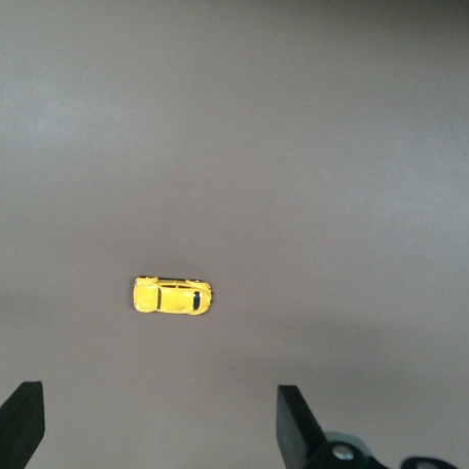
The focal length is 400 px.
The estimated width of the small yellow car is 45 millimeters.
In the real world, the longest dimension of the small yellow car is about 106 millimeters.
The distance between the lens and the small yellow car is 522 millimeters.
